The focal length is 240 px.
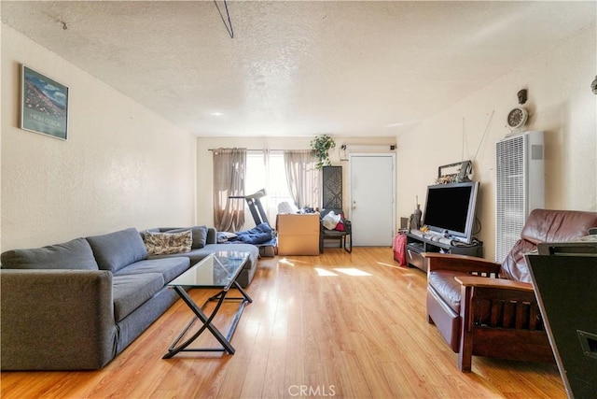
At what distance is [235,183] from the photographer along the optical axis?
5355 millimetres

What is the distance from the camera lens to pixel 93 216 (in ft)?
8.62

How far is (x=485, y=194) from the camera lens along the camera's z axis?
9.60ft

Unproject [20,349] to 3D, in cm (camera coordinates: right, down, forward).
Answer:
(-176, 95, 153)

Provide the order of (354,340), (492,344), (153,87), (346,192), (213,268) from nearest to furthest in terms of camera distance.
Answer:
(492,344) → (354,340) → (213,268) → (153,87) → (346,192)

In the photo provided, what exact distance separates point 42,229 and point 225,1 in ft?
7.76

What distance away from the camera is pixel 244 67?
2.43 metres

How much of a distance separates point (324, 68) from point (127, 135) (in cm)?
267

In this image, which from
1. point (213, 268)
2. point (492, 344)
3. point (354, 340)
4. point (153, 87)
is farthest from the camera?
point (153, 87)

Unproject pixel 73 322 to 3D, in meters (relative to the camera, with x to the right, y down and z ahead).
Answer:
(-1.45, 0.79, 1.56)

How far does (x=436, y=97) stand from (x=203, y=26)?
2.90m

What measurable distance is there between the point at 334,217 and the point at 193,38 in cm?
370

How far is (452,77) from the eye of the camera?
264cm

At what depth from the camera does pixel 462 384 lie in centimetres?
148

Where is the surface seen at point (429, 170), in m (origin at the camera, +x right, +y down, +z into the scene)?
(2.22, -0.49, 4.10)

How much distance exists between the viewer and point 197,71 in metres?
2.53

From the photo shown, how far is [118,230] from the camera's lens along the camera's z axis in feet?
9.86

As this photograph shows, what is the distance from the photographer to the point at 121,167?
308cm

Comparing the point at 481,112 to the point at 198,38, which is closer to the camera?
the point at 198,38

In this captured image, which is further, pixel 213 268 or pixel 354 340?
pixel 213 268

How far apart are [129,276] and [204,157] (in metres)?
3.65

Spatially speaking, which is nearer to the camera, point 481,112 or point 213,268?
point 213,268

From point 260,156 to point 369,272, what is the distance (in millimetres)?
3361
